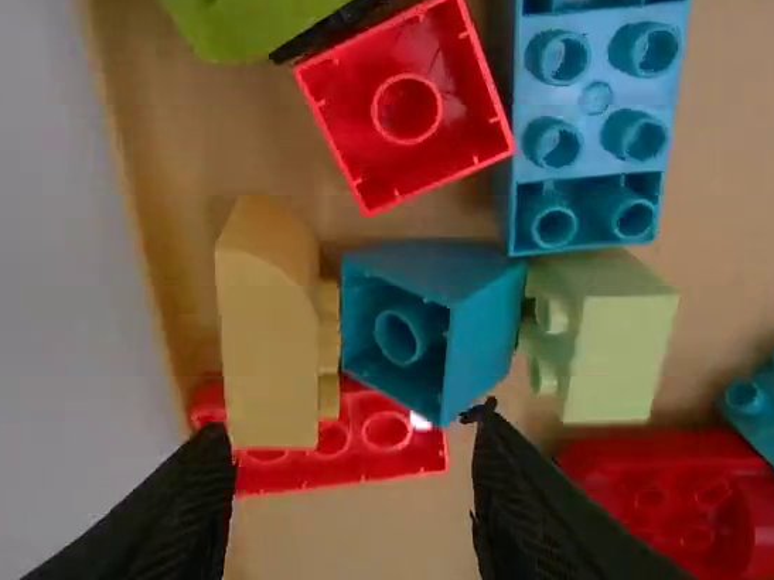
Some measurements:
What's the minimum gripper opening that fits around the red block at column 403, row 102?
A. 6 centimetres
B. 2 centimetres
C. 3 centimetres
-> C
